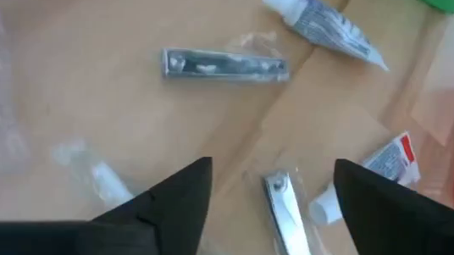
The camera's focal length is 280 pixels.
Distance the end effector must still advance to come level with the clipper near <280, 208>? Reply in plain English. Approx. 3.2 cm.
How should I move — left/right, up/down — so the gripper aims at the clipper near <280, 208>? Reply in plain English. Move the gripper 0.5 cm right and 4.5 cm down.
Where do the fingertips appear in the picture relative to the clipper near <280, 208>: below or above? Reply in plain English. In the picture, the fingertips are above the clipper near <280, 208>.
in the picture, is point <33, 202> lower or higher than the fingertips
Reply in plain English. Point <33, 202> is lower in the picture.
